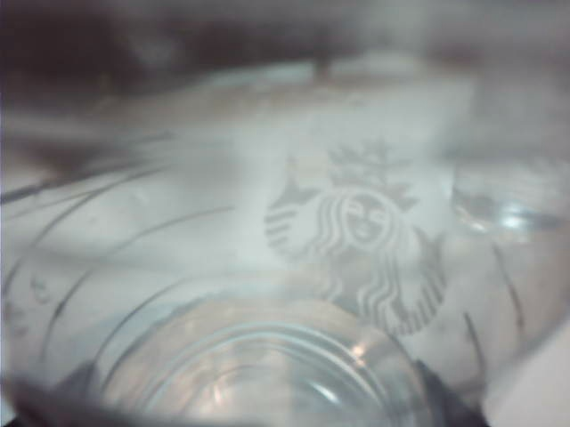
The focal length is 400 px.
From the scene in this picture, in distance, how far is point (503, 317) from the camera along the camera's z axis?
0.171 m

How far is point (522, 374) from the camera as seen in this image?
0.480ft

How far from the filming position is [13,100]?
324 mm

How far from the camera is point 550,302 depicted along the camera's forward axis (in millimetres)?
179

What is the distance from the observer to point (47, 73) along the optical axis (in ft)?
1.087

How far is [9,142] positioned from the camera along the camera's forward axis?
0.956 feet
